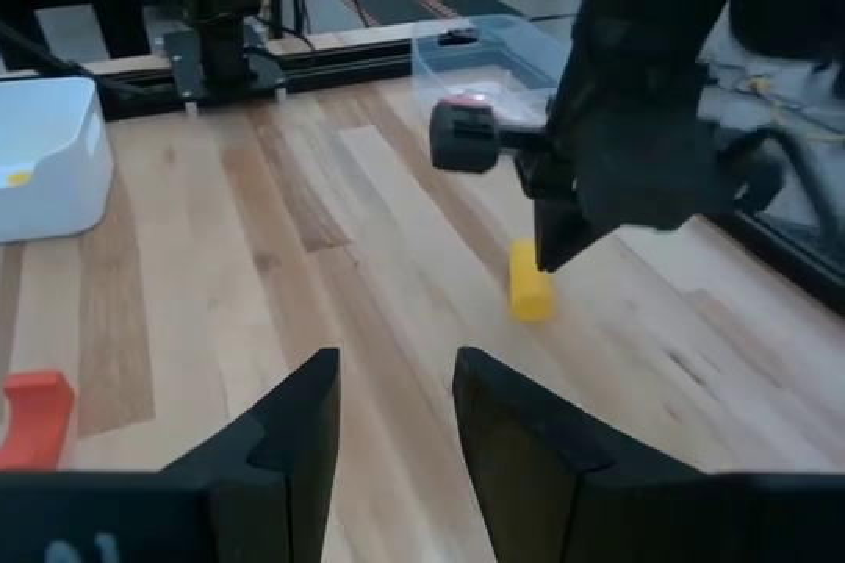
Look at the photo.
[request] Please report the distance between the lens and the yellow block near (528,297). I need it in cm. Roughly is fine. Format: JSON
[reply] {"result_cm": 36}
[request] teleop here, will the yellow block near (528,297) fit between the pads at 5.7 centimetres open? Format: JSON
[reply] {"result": true}
